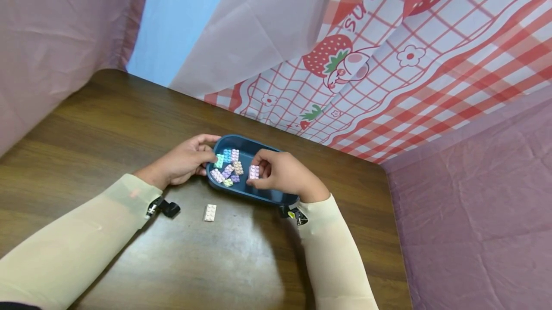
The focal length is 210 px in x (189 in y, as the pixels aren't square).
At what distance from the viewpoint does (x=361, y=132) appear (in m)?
0.653

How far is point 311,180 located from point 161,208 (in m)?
0.308

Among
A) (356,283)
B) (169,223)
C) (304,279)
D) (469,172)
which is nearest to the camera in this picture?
(356,283)

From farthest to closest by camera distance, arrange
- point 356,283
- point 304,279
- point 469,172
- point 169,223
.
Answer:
point 469,172, point 304,279, point 169,223, point 356,283

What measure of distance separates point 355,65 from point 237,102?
1.125ft

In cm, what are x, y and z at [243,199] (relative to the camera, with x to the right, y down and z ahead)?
(-7.0, 12.7, 53.3)

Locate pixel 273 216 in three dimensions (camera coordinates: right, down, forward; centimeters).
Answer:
(0.6, 17.7, 53.8)

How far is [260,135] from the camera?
661 millimetres

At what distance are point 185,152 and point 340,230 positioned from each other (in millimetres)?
354

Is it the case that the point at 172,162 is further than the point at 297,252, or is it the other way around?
the point at 297,252

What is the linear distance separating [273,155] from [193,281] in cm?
31.8

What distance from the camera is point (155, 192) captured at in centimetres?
39.6

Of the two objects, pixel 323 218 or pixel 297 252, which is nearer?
pixel 323 218

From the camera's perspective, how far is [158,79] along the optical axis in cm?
58.8

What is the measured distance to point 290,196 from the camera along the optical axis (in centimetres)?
58.3

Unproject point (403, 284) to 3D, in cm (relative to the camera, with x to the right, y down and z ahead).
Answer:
(37.9, 41.4, 59.9)

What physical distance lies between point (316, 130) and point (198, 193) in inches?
16.37

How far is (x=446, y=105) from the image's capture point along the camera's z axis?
0.555 metres

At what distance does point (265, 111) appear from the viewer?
0.646 meters

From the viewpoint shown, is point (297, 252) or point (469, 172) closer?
point (297, 252)

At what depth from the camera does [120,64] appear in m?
0.548

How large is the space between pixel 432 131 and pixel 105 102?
927mm

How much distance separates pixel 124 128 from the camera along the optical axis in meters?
0.501
